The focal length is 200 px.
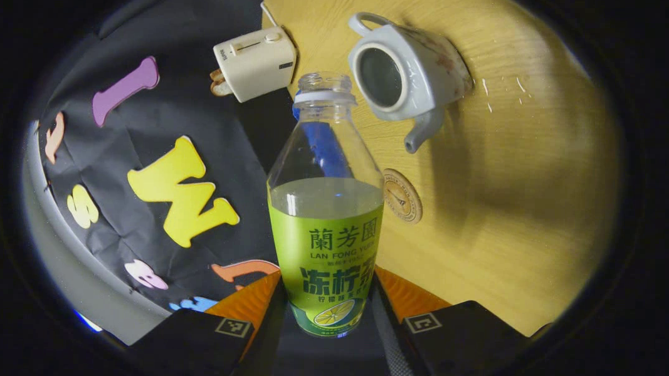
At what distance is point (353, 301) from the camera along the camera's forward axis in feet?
0.337

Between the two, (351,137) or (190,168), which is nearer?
(351,137)

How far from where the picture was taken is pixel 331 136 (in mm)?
88

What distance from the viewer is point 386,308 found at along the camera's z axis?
85mm

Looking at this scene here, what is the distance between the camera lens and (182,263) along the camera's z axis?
0.559 metres

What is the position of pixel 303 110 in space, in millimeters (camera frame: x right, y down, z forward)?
(-15, -43, 90)

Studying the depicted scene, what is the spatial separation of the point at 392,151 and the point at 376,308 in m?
0.214

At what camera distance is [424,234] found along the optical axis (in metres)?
0.291

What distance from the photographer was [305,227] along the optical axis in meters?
0.084

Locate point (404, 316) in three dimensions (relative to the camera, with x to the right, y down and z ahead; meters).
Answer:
(0.034, 0.068, 0.071)

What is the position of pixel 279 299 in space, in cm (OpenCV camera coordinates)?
(-3.3, 8.0, 10.5)

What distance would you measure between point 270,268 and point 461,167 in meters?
0.707

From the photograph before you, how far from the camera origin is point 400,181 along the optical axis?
0.887 ft

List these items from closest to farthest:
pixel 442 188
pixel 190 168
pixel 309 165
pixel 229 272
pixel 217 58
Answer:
1. pixel 309 165
2. pixel 442 188
3. pixel 217 58
4. pixel 190 168
5. pixel 229 272

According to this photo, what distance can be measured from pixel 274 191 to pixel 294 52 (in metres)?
0.364

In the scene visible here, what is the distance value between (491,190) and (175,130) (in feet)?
2.297

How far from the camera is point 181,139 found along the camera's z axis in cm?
44.7

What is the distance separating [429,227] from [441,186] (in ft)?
0.320

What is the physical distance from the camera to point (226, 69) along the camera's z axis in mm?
259

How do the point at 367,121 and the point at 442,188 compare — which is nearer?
the point at 442,188

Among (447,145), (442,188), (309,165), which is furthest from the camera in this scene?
(442,188)

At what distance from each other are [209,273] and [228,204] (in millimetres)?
365
